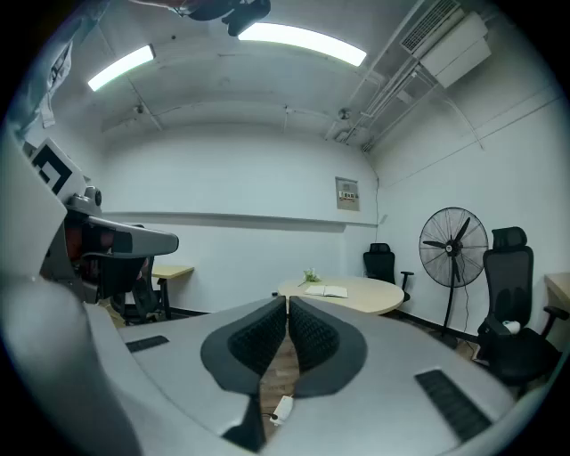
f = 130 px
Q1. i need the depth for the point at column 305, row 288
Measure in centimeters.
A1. I'd say 104.0 centimeters.

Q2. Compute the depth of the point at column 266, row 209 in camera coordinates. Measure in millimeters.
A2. I'd say 1820 millimeters.

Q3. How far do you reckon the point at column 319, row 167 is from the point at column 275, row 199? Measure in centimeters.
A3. 92.6 centimeters

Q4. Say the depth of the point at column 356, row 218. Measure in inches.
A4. It's about 82.4 inches away.

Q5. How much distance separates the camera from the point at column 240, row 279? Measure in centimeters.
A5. 177.2 centimeters, roughly.

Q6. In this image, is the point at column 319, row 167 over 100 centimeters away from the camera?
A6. yes

